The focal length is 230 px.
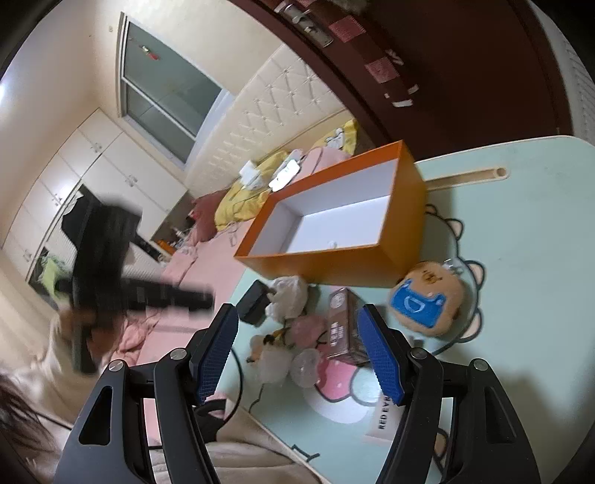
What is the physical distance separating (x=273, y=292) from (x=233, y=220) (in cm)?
95.9

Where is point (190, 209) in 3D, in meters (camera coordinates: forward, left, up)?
(2.156, 1.086, 0.421)

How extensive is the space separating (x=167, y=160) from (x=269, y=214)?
195.4 centimetres

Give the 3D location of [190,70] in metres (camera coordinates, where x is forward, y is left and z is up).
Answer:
(0.809, 0.545, 0.922)

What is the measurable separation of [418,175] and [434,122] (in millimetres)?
589

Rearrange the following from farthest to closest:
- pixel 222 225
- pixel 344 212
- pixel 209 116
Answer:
pixel 222 225
pixel 209 116
pixel 344 212

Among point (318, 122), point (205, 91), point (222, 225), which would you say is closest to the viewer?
point (318, 122)

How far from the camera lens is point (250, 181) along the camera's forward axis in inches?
38.69

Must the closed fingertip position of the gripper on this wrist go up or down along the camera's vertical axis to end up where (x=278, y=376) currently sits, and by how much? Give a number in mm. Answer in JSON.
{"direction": "down", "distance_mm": 81}

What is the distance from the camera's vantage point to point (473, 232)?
156 millimetres

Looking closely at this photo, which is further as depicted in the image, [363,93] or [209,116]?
[209,116]

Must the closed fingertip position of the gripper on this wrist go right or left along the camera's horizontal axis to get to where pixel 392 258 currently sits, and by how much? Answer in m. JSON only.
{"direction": "right", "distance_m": 0.067}

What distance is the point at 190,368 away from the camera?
0.07 m

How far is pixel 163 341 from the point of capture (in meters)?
0.96

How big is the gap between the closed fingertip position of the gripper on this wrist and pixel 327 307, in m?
0.11

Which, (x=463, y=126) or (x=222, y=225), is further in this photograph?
(x=222, y=225)

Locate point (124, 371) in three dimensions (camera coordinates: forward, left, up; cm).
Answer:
(5.7, 6.2, -4.3)

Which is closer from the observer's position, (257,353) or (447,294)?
(447,294)

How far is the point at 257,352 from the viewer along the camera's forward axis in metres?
0.22

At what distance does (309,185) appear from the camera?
320 millimetres

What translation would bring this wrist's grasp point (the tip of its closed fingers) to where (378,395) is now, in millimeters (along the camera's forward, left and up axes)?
(10, -60, -71)

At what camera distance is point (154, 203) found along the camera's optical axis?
5.933 ft

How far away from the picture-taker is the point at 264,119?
2.988 feet

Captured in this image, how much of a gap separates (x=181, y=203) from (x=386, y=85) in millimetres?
2125

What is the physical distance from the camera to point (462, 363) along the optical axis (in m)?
0.11

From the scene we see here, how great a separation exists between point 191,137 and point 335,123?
1095mm

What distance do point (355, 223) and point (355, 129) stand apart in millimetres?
609
